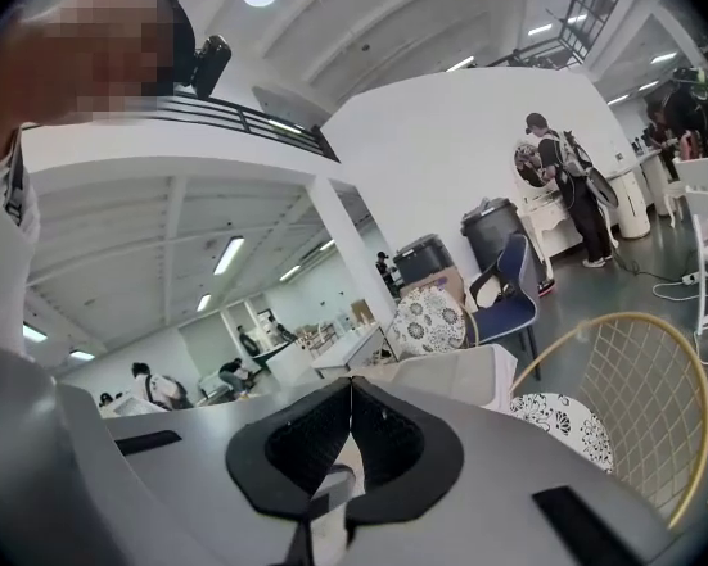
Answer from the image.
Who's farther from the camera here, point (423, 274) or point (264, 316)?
point (264, 316)
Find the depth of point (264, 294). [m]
about 5.9 metres
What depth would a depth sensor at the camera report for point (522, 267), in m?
about 0.7 metres
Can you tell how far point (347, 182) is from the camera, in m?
about 2.7 metres
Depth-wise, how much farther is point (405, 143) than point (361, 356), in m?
about 0.7 metres
